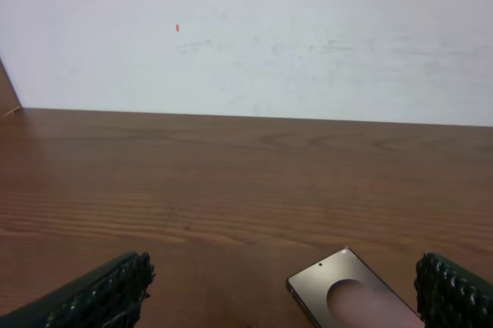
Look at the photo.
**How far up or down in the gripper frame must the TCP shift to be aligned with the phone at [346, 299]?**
14.8 cm down.

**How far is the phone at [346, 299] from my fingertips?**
19.2 cm.

